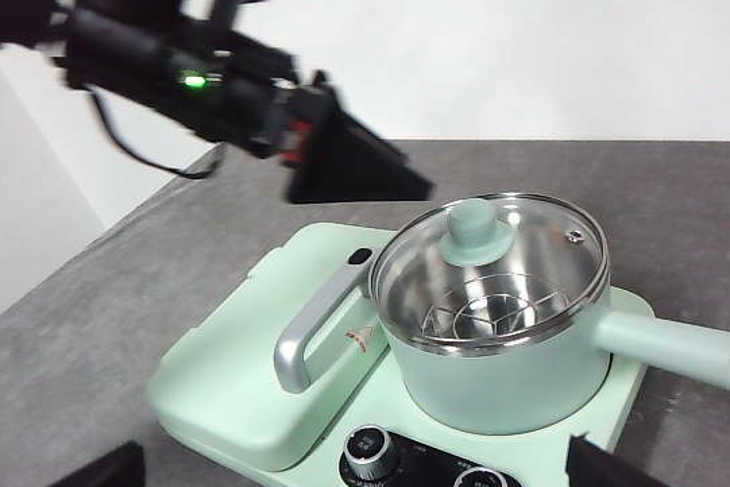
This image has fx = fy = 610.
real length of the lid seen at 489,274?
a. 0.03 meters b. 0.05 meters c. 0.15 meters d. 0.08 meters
c
